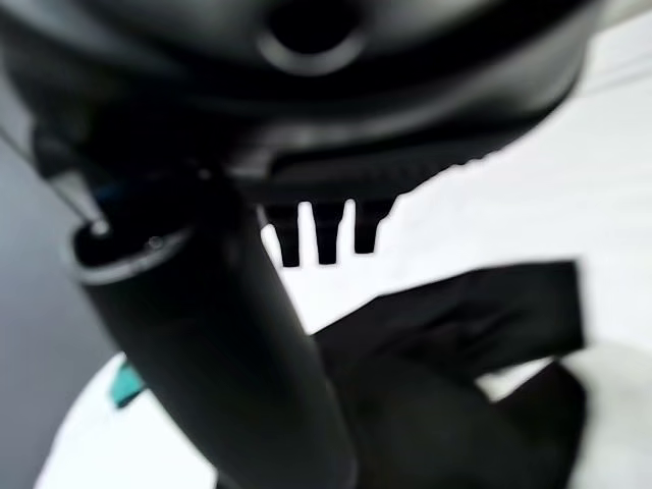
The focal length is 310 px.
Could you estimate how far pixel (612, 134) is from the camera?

14.5 inches.

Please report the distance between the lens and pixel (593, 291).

9.0 inches.

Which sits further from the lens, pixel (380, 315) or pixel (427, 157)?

Pixel (380, 315).

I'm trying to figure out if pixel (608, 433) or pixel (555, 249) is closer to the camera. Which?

Pixel (608, 433).

